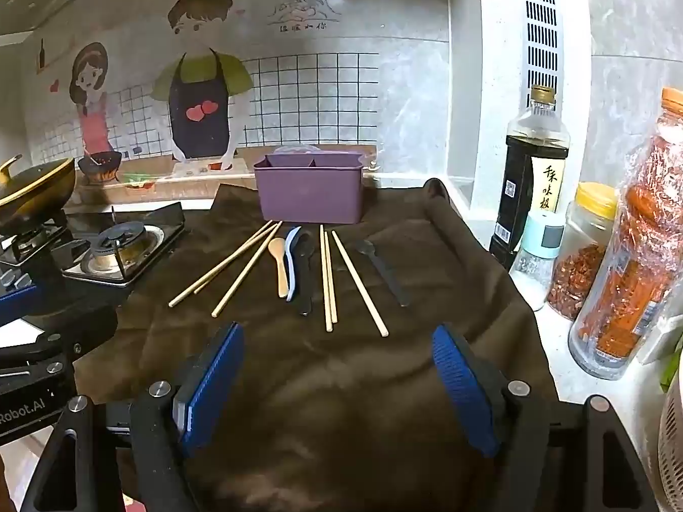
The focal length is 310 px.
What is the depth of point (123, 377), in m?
0.242
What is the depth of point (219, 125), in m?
0.624
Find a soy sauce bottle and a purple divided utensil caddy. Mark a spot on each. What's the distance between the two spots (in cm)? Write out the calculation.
Soy sauce bottle: at (537, 138), depth ≈ 31.2 cm
Purple divided utensil caddy: at (319, 186), depth ≈ 51.1 cm
Offset in the image plane ≈ 28.1 cm
Depth offset = 51.1 - 31.2 = 19.9 cm
Total distance = √(offset in the image plane² + depth offset²) = √(28.1² + 19.9²) = 34.4 cm
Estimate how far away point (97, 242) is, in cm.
44.1
